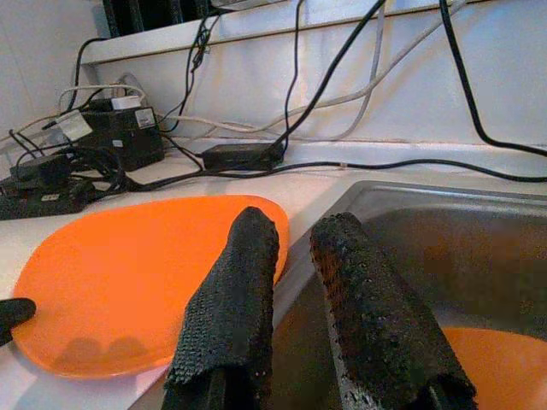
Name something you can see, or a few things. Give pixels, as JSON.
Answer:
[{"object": "orange plate", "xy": [129, 286]}]

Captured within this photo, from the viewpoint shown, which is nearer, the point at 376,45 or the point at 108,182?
the point at 376,45

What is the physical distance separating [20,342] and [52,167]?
322 millimetres

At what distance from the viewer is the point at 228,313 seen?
0.061 meters

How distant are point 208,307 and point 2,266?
384 mm

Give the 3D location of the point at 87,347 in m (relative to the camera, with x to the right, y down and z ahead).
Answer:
(-0.118, 0.093, 0.218)

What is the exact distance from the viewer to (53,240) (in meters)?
0.320

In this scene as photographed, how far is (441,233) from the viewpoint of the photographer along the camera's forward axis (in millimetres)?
373

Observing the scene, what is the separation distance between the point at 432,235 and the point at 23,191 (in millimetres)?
545

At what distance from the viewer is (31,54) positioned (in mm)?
669

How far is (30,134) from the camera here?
659 mm

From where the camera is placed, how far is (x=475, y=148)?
419mm

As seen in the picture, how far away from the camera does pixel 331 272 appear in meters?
0.083

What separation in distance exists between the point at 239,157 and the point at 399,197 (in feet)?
0.854

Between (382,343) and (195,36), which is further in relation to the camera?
(195,36)

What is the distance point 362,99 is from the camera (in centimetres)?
46.4

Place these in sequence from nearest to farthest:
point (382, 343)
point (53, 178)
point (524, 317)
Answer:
point (382, 343) → point (524, 317) → point (53, 178)

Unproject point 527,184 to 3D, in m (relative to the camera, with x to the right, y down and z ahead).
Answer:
(0.291, -0.020, 0.381)
